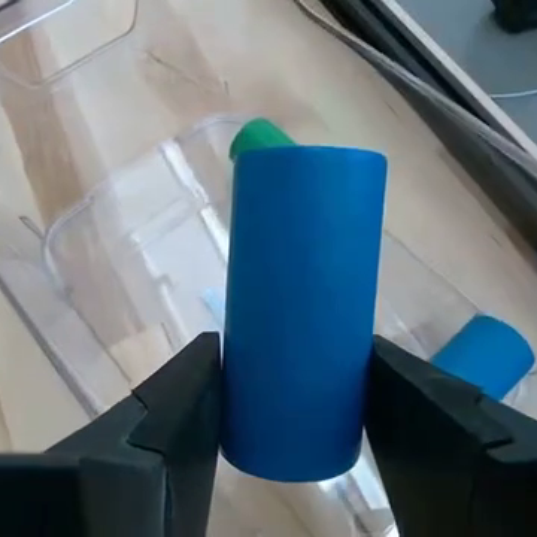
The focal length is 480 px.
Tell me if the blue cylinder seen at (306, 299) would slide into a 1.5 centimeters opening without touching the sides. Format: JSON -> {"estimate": false}
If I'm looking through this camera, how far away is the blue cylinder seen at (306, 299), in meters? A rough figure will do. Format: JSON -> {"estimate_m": 0.09}
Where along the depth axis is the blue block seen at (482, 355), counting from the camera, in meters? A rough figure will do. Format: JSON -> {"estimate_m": 0.19}
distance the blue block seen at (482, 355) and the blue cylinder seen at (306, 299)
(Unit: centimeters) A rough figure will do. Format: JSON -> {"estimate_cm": 14}
